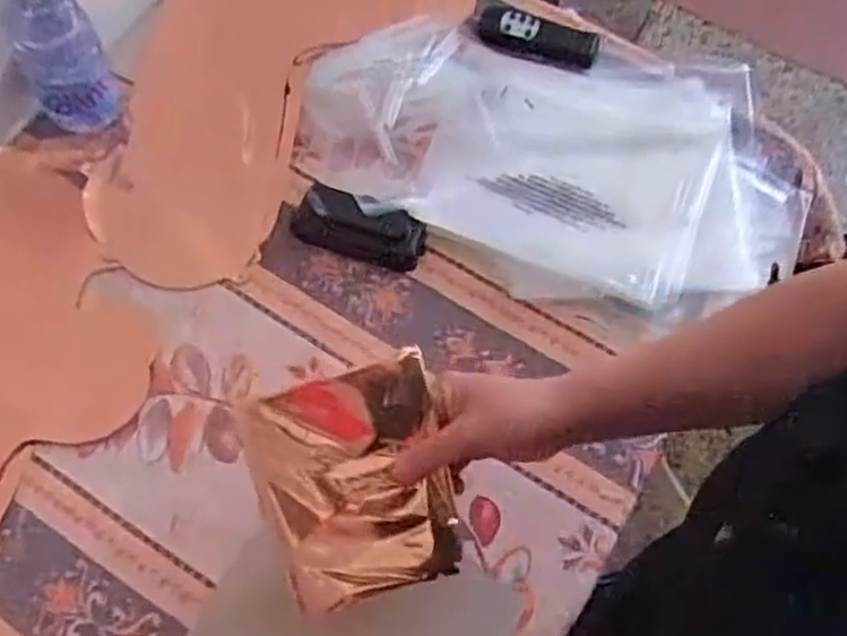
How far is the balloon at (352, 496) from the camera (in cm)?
48.1
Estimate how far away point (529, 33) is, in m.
0.758
